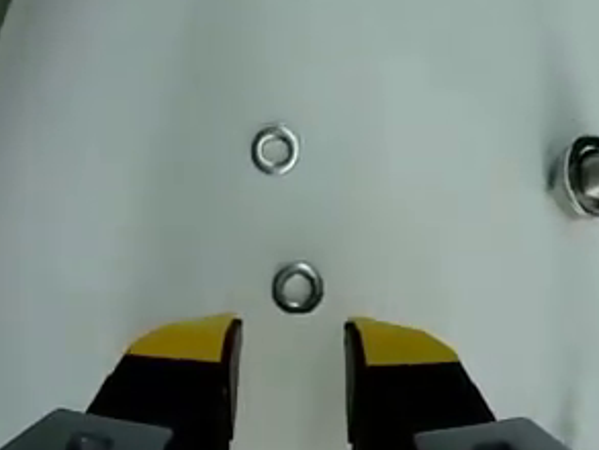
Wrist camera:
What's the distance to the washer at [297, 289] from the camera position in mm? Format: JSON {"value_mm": 162}
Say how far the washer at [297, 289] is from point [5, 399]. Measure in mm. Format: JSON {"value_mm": 145}
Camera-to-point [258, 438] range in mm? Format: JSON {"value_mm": 156}
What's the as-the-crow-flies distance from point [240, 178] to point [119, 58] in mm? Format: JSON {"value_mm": 80}
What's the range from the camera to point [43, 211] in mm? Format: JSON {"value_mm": 164}
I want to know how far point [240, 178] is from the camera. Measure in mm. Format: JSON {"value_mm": 167}
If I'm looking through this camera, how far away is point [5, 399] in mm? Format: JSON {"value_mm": 155}
